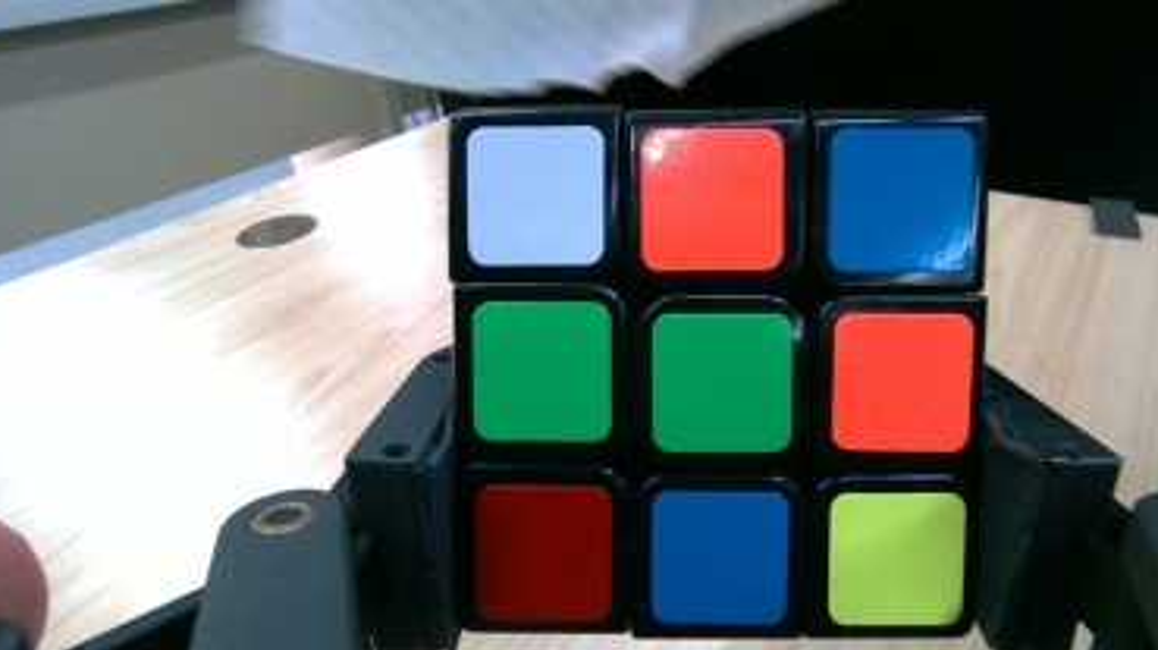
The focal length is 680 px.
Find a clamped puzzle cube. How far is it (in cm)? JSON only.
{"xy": [720, 259], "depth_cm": 7.5}
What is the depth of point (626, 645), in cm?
18.4
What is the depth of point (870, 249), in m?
0.074
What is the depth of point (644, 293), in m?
0.076
